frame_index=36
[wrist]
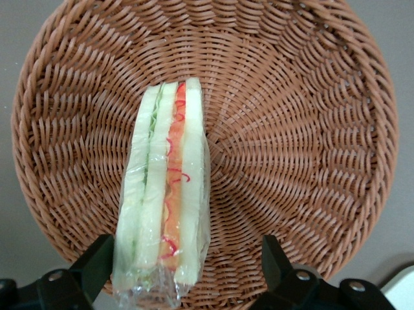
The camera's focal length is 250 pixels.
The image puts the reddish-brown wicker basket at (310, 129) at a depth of 22.4 cm.
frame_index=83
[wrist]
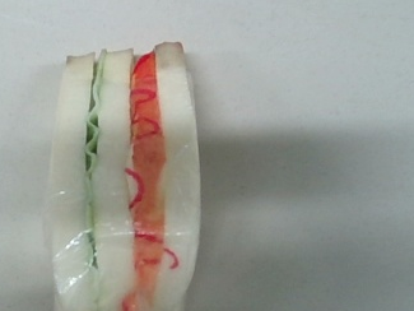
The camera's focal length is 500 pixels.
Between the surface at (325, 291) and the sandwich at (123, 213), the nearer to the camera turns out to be the sandwich at (123, 213).
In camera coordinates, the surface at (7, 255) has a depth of 21.8 cm.
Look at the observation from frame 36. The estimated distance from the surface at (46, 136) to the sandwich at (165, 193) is 12.8 cm.
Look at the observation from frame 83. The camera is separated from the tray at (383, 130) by 22.7 cm.
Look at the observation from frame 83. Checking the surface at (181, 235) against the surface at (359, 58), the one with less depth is the surface at (181, 235).
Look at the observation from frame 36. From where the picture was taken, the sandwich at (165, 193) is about 15.0 cm away.
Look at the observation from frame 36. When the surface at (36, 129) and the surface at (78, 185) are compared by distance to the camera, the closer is the surface at (36, 129).
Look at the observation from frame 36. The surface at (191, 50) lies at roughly 21.4 cm from the camera.
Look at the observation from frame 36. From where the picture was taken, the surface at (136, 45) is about 21.3 cm away.
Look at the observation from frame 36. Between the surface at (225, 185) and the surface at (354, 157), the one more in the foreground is the surface at (354, 157).
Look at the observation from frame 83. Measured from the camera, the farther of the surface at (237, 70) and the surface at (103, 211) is the surface at (237, 70).
